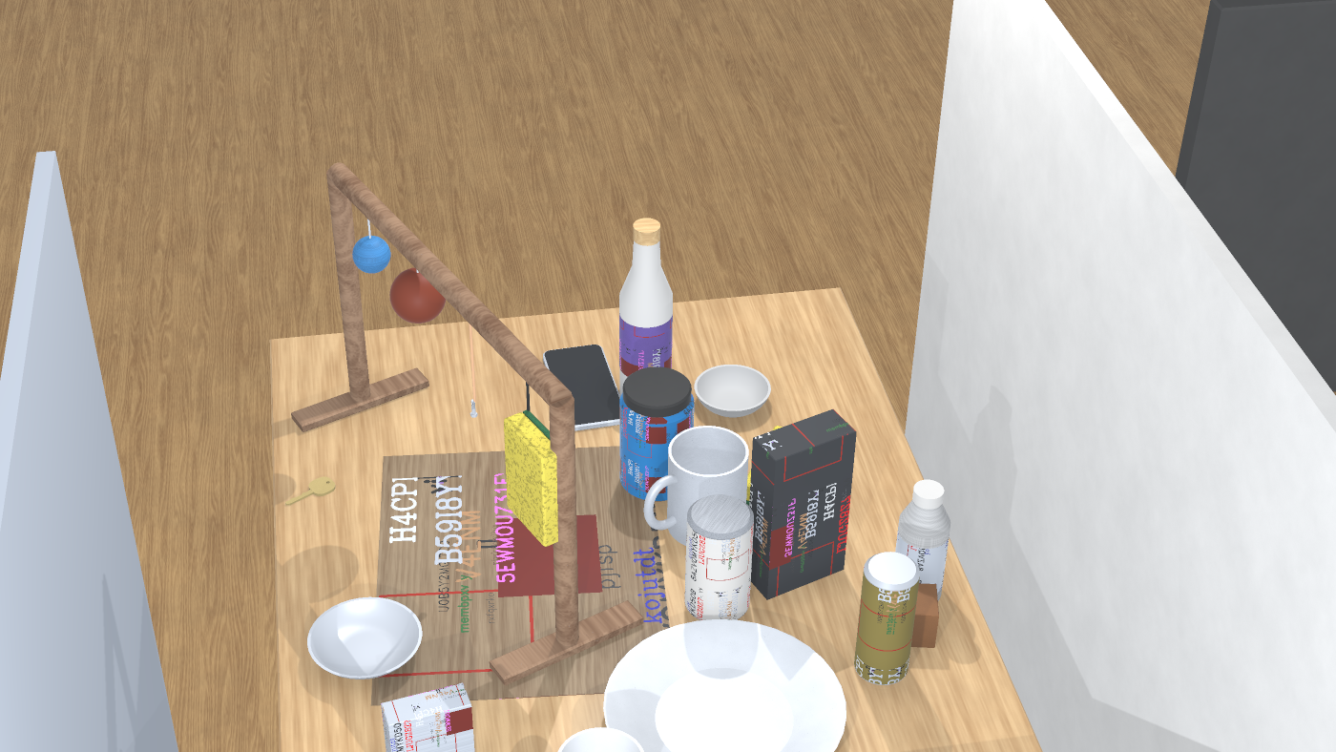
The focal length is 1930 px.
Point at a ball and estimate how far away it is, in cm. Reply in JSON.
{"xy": [415, 298], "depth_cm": 192.2}
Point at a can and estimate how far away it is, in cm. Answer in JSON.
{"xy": [887, 617], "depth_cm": 182.4}
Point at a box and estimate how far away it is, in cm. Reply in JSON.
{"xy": [801, 502], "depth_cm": 191.7}
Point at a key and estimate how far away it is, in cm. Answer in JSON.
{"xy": [315, 489], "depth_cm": 210.0}
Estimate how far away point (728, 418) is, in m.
2.213
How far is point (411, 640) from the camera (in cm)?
190.5
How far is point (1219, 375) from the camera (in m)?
1.617
